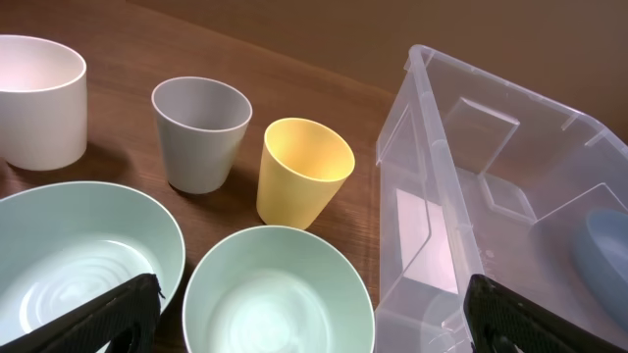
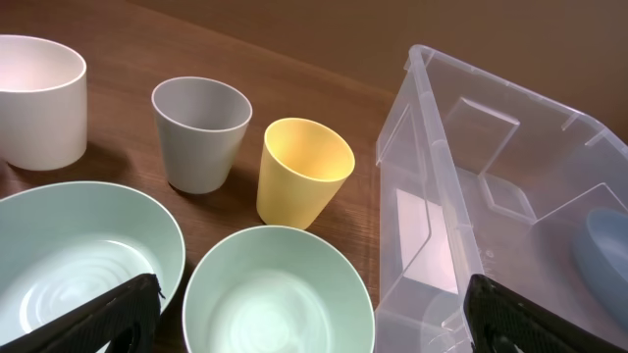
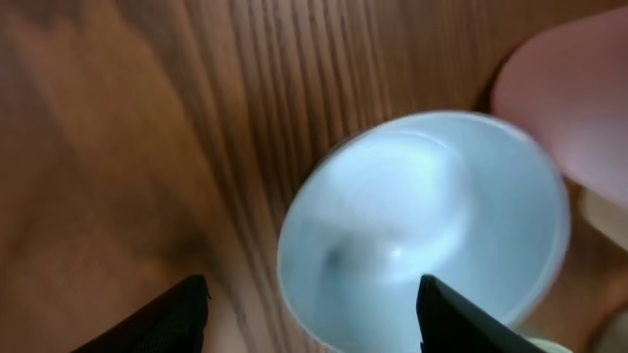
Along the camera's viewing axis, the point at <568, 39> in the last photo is 0.124 m out.
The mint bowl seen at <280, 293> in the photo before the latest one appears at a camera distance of 0.247 m.
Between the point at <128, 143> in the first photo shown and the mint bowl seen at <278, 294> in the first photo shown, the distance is 0.209 m.
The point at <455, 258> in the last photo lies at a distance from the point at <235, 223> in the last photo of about 0.122 m.
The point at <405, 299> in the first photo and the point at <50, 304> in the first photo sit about 0.233 m from each other.
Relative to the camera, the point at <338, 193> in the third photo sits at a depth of 0.164 m.
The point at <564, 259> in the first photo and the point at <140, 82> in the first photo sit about 0.562 m from each other.
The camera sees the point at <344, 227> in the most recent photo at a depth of 0.172 m.
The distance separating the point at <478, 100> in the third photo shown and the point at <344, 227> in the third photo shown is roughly 0.093 m.
